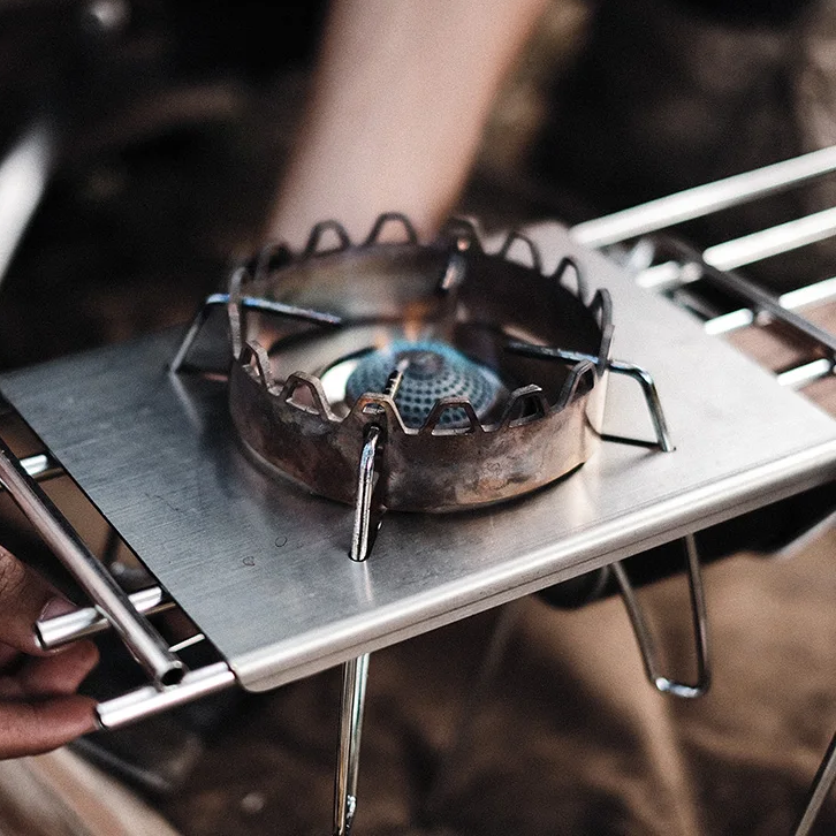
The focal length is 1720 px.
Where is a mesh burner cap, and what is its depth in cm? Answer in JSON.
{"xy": [426, 380], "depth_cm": 47.2}
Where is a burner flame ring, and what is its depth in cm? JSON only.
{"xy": [454, 423], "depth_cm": 46.7}
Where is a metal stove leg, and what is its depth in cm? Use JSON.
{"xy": [648, 636], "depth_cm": 53.5}
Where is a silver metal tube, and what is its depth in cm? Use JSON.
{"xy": [63, 539], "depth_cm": 41.6}
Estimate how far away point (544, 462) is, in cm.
43.9
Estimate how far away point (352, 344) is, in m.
0.51
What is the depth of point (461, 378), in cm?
47.9
